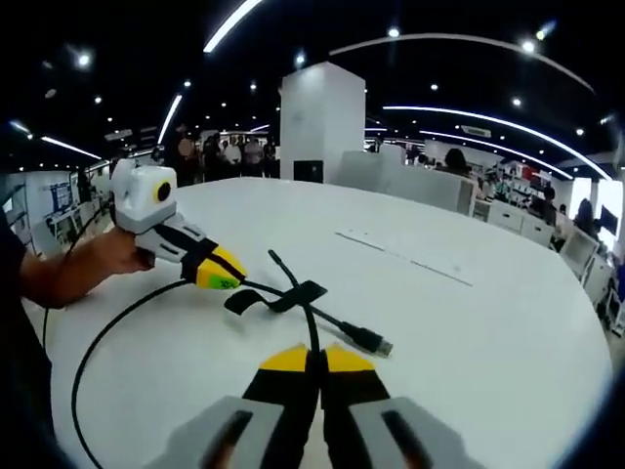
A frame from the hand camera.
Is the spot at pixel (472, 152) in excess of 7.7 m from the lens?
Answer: no
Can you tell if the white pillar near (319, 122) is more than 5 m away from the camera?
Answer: no
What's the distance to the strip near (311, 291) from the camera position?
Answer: 0.25 m
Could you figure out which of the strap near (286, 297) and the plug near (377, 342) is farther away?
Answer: the strap
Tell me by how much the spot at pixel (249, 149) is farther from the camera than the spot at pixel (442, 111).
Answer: 1.58 m
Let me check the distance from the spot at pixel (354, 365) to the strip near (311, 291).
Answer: 0.17 m
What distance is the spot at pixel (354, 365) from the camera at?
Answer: 0.08 m
